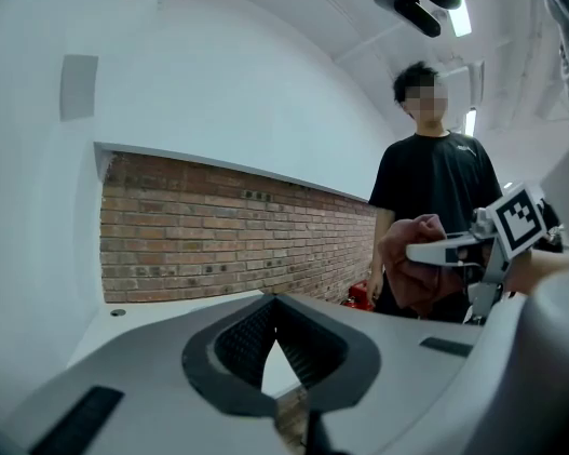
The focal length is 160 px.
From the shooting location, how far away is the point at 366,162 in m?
1.69

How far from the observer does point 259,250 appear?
988 mm

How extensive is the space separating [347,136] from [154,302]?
1.95m

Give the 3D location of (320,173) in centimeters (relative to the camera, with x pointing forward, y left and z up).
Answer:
(113.4, -26.2, 38.8)

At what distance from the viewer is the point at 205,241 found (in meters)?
0.78

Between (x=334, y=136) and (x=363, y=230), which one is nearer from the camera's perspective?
(x=334, y=136)

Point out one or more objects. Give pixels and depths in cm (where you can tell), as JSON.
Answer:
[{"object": "black T-shirt", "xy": [436, 203]}, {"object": "brick wall", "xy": [211, 225], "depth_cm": 80.2}]

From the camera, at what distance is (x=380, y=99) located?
2100 millimetres

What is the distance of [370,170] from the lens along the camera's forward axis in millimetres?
1751

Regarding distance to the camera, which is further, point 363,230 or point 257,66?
point 363,230

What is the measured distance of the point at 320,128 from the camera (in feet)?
3.80

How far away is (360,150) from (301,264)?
1.36 meters

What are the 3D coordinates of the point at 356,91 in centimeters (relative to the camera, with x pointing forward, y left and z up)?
(180.5, -108.5, 192.4)

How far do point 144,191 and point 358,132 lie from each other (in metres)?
2.07

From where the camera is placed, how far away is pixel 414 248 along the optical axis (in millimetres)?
202

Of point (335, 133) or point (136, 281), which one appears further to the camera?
point (335, 133)

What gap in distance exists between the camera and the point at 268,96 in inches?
33.29

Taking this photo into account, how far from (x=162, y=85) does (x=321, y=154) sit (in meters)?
1.09
